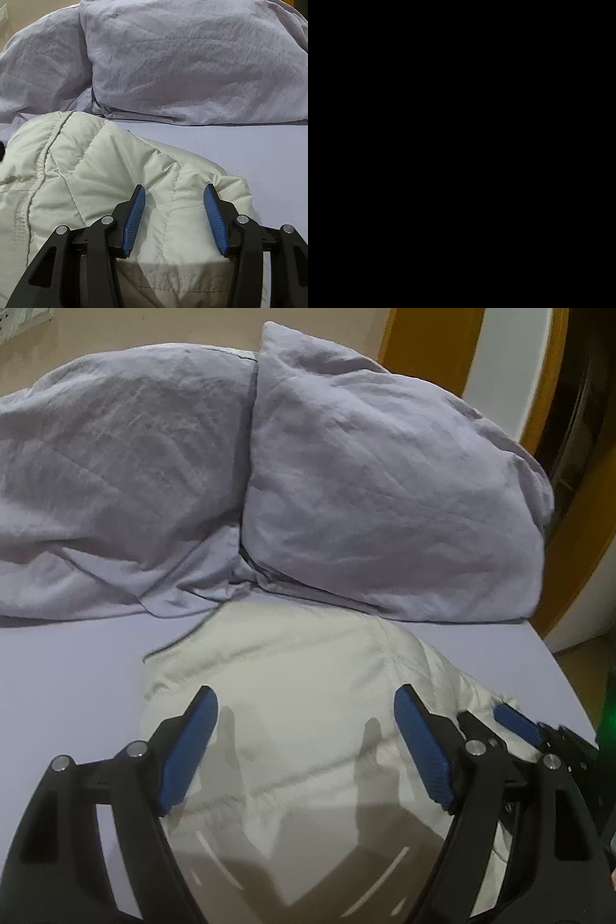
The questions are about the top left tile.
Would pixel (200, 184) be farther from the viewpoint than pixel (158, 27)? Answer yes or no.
No.
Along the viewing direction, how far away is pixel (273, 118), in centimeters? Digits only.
26.0
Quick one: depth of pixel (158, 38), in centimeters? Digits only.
21.1
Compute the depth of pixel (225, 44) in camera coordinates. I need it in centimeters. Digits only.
19.9
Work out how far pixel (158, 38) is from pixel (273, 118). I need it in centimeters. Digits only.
27.2
